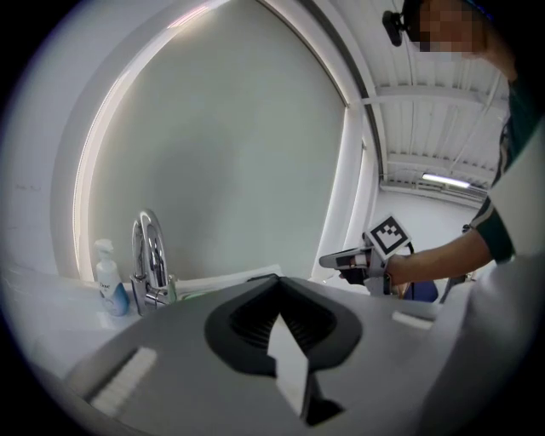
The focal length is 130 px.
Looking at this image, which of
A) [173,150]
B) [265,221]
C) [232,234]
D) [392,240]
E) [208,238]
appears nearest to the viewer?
[392,240]

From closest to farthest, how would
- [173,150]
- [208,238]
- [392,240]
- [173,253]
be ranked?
1. [392,240]
2. [173,150]
3. [173,253]
4. [208,238]

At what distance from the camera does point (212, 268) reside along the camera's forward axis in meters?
0.508

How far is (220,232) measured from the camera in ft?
1.685

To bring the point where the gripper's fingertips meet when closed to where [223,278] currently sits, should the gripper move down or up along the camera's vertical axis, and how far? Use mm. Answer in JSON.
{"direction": "down", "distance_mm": 144}

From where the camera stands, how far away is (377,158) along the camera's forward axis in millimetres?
2287

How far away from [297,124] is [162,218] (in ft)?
2.829

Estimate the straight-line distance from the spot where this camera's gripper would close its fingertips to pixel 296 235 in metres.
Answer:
0.820

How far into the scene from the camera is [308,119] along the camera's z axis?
2.525 ft

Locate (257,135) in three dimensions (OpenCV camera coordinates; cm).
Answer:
(-7.3, -37.9, 53.9)

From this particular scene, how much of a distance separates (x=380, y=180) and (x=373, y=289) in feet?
14.489

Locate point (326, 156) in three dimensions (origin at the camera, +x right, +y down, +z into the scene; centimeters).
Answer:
(46.8, -53.3, 101.9)

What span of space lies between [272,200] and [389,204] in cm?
423.6

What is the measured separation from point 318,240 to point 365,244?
102.2 cm

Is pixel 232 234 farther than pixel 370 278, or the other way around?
pixel 232 234

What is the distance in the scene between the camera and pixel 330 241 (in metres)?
1.193

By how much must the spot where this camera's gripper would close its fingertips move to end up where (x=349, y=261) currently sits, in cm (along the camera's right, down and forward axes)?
(14.5, 3.7, 11.8)

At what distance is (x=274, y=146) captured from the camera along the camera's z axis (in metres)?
0.617

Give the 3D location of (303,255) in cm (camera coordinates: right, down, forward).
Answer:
(25.8, 33.2, 104.8)

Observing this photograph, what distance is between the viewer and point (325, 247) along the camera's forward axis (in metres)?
1.216

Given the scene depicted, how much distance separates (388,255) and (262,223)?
55.6 centimetres

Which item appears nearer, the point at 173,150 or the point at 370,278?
the point at 370,278

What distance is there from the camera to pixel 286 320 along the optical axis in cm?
9.4

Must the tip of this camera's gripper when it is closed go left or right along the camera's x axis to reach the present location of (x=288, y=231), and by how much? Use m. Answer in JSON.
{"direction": "right", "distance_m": 0.090}

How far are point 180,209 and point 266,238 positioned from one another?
1.465 ft

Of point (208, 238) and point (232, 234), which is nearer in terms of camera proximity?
point (208, 238)

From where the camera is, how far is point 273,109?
0.562 meters
